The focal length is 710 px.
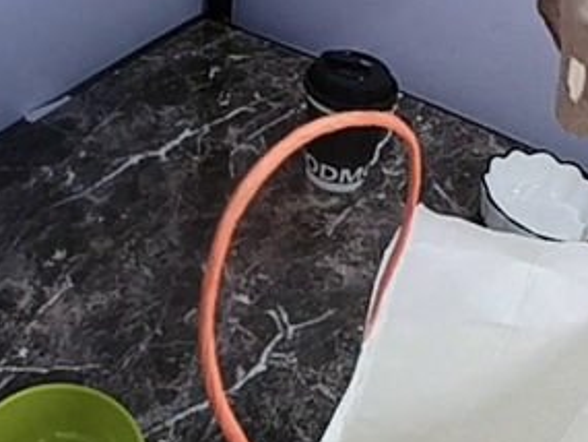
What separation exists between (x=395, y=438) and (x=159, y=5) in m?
0.717

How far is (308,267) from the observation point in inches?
24.39

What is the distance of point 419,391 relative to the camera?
310 mm

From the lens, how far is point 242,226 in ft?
2.126

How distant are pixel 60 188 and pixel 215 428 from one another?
11.71 inches

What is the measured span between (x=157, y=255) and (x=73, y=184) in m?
0.126

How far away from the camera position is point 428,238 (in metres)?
0.267

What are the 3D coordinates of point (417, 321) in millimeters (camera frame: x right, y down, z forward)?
(50, 40, 283)

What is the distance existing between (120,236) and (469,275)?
41.3cm

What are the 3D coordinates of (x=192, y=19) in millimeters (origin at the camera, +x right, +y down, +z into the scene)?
(-139, -285, 970)

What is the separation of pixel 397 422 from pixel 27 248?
393mm

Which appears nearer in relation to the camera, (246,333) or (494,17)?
(246,333)

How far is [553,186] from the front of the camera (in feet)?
2.302

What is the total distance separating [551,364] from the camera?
0.944ft

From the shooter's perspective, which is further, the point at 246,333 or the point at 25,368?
the point at 246,333

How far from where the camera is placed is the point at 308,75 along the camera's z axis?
0.643 metres

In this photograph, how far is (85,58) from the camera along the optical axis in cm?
80.9

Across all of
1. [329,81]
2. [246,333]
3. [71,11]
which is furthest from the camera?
[71,11]

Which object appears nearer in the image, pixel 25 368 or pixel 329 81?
pixel 25 368

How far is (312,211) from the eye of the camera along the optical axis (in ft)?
2.214

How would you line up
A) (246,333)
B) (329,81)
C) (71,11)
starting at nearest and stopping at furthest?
(246,333), (329,81), (71,11)

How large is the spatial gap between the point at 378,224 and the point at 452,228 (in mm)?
405

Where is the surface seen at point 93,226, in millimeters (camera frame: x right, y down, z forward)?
(-180, 5, 622)
